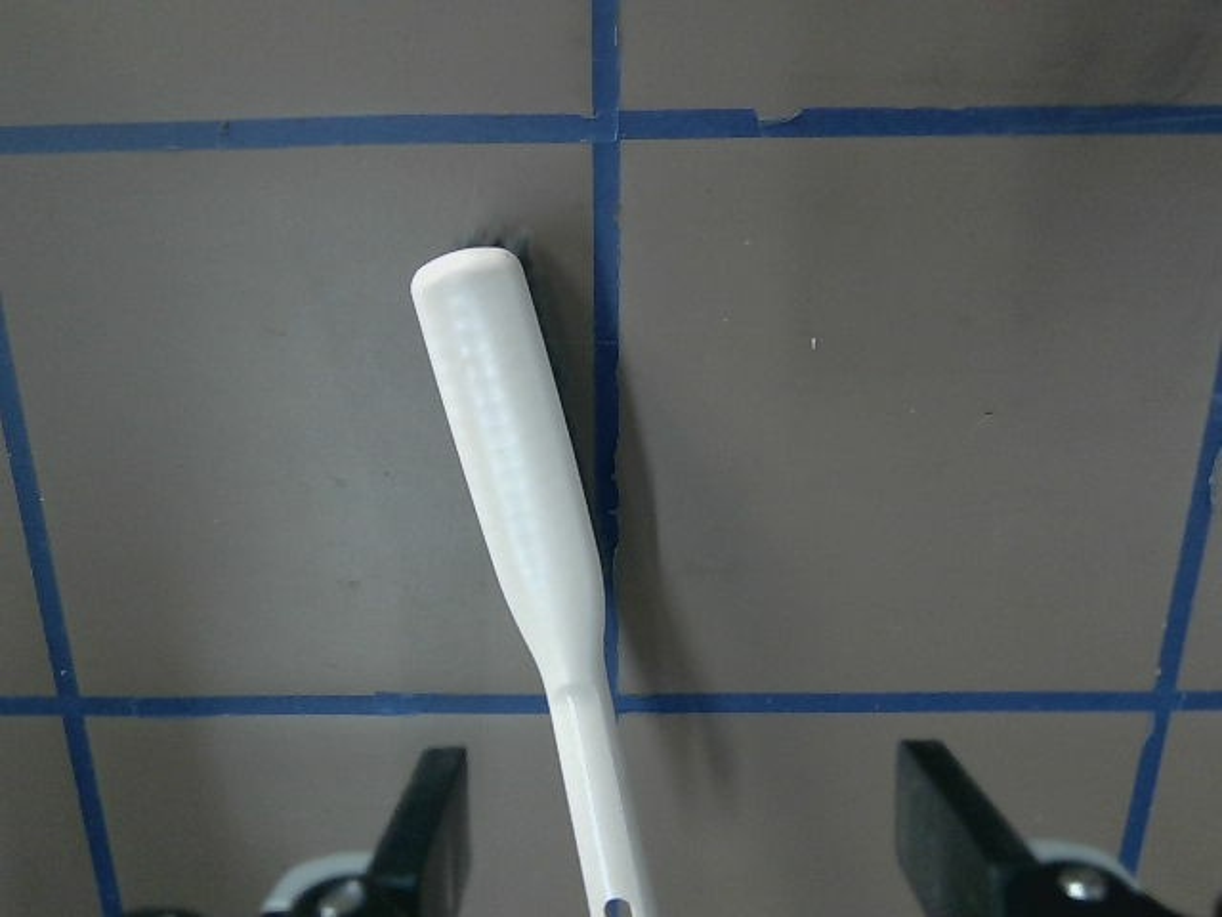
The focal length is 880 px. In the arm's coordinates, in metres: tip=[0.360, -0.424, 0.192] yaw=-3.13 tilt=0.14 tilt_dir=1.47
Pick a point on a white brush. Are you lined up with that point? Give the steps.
White brush: pixel (472, 295)
Where the gripper would land: (652, 484)
Error right in the image ≈ -0.057 m
Error up in the image ≈ 0.082 m
Image right, in the arm's axes = (cos(yaw), sin(yaw)) = (cos(-3.13), sin(-3.13)) = (-1.000, -0.012)
Image up, in the arm's axes = (-sin(yaw), cos(yaw)) = (0.012, -1.000)
Move = error right * image right + error up * image up = -0.057 * (-1.000, -0.012) + 0.082 * (0.012, -1.000) = (0.058, -0.081) m
Target = tip + move = (0.360, -0.424) + (0.058, -0.081) = (0.418, -0.505) m
Distance to move = sqrt(0.058^2 + (-0.081)^2) = 0.100 m
Lined up (within 0.02 m)? 0.100 >= 0.02, so no
